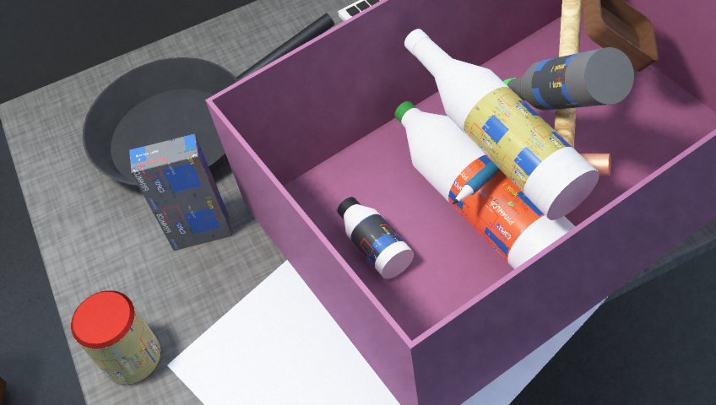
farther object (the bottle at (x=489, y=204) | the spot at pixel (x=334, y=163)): the spot at pixel (x=334, y=163)
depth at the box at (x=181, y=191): 106 cm
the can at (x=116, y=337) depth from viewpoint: 96 cm
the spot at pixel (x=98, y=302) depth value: 99 cm
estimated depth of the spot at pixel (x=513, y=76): 126 cm
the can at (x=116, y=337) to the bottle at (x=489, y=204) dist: 46 cm
